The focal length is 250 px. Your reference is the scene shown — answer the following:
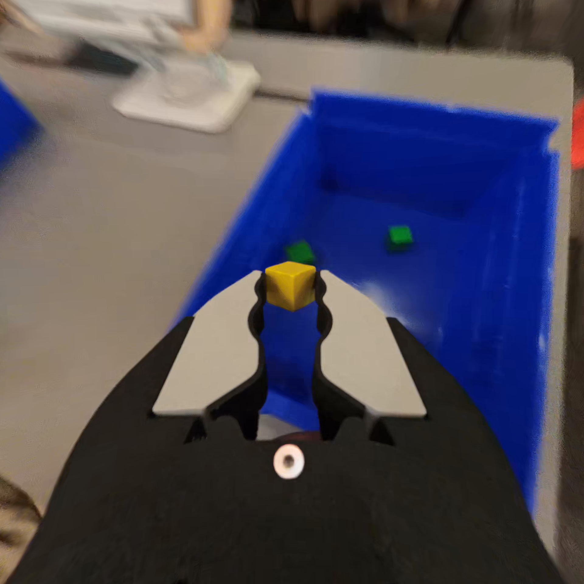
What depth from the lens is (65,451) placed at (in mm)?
238

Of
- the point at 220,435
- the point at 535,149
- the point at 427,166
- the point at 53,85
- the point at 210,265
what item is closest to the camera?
the point at 220,435

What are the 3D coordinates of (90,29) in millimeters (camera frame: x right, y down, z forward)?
(-232, -301, 281)

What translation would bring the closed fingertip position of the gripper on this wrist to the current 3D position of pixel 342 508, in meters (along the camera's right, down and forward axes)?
(0.010, 0.048, -0.100)

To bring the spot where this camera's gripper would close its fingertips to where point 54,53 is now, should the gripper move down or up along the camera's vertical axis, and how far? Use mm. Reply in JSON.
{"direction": "up", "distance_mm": 514}

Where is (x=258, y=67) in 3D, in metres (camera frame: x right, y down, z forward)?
(-0.060, -0.408, 0.445)

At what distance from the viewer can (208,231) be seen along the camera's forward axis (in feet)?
1.047

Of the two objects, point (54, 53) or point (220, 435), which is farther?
point (54, 53)

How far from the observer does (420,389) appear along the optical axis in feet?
0.222

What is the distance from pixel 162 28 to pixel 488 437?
0.420m

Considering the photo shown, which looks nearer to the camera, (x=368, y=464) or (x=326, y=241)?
(x=368, y=464)

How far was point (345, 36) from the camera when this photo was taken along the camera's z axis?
1417mm

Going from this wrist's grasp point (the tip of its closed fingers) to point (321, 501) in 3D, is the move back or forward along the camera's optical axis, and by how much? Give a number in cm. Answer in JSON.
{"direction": "back", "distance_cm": 10.0}

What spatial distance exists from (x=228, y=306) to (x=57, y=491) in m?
0.064

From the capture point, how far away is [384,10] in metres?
1.293

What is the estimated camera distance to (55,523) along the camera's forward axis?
0.044m

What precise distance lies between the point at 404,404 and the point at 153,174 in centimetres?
43.9

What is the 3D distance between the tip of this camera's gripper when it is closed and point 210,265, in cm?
7.0

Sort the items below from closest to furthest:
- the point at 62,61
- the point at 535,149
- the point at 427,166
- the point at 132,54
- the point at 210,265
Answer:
the point at 210,265 → the point at 535,149 → the point at 427,166 → the point at 132,54 → the point at 62,61

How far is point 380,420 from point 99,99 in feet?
2.208

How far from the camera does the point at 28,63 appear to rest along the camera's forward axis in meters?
0.532

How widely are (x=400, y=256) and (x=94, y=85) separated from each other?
0.651 metres

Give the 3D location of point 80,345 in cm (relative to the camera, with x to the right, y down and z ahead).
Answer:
(-23.9, 6.1, 27.7)

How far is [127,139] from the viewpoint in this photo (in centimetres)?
40.3

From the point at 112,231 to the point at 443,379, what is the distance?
15.97 inches

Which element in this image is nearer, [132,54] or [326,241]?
[326,241]

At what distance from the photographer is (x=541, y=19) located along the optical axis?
155.7 cm
